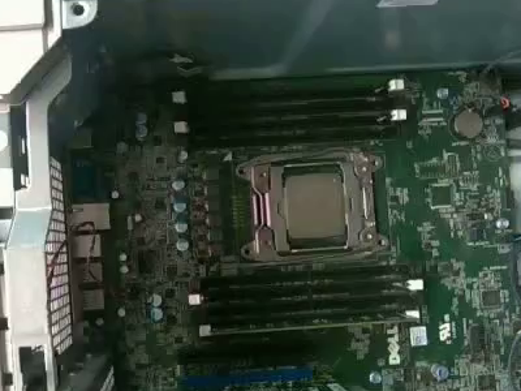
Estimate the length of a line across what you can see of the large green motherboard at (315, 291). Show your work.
True span ~ 29.8 cm
Opposite edges: (83, 300), (511, 285)
Span in the image = sqrt((511 - 83)**2 + (300 - 285)**2) = 428 px
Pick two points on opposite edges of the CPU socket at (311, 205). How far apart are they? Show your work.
True span ~ 8.4 cm
Opposite edges: (252, 208), (373, 202)
Span in the image = sqrt((373 - 252)**2 + (208 - 202)**2) = 121 px
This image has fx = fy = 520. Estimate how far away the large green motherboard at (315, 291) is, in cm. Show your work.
Distance = focal length * true span / span in the image = 520 * 29.8 / 428 = 36.2 cm
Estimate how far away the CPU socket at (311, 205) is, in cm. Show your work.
Distance = focal length * true span / span in the image = 520 * 8.4 / 121 = 36.1 cm
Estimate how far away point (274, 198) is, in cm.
35.4
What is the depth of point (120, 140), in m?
0.359
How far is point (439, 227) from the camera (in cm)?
36.2
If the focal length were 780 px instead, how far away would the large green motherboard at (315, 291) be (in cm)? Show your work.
Distance = focal length * true span / span in the image = 780 * 29.8 / 428 = 54.3 cm
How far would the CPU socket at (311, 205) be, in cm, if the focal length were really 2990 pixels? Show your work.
Distance = focal length * true span / span in the image = 2990 * 8.4 / 121 = 207.6 cm
